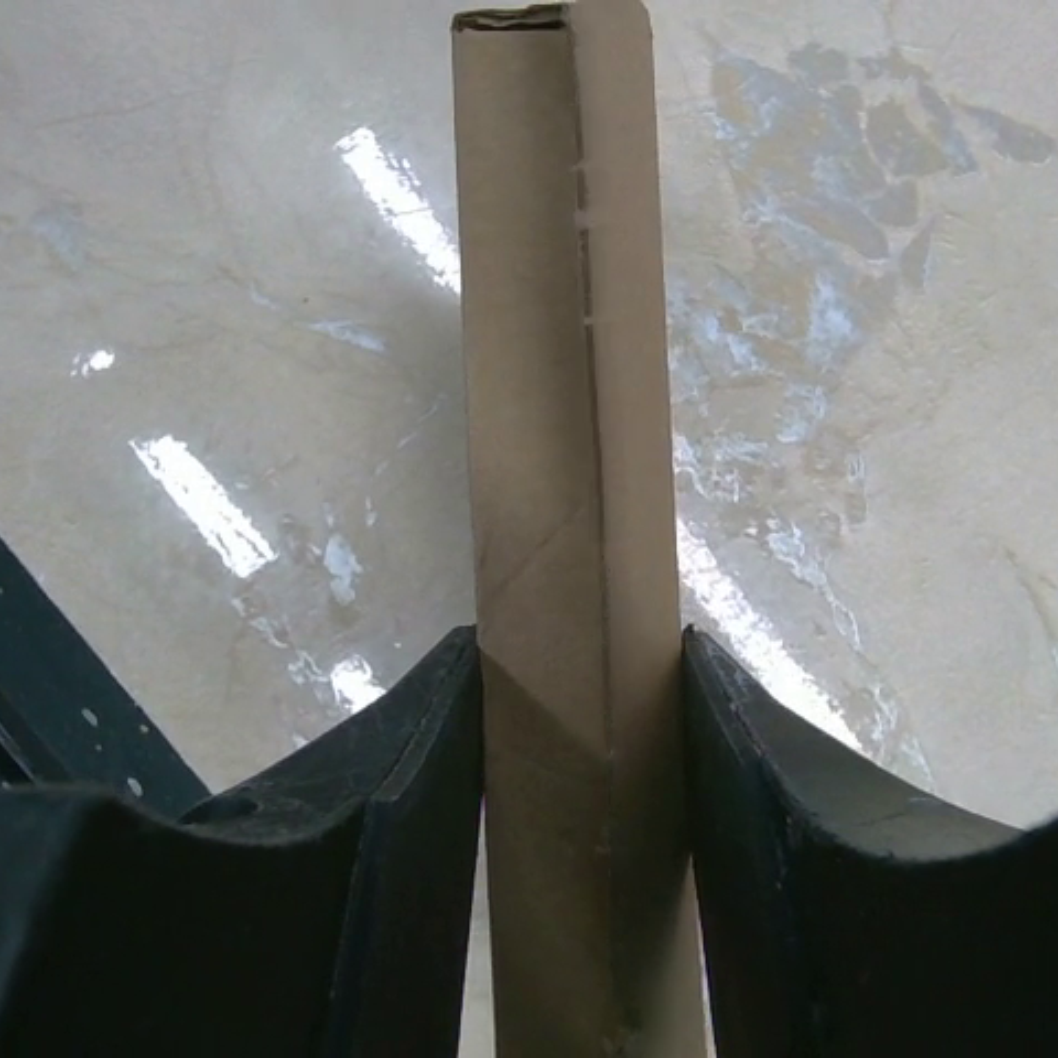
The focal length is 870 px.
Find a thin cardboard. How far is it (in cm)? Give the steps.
Pixel: (598, 970)
Endpoints: (477, 537), (673, 526)
Size in the image = sqrt((673 - 477)**2 + (537 - 526)**2) = 196 px
Actual size ~ 3.1 cm
Distance from the camera = focal length * actual size / size in the image = 870 * 3.1 / 196 = 13.8 cm
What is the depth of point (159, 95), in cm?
26.5
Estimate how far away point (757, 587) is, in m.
0.27
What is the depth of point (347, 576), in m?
0.26
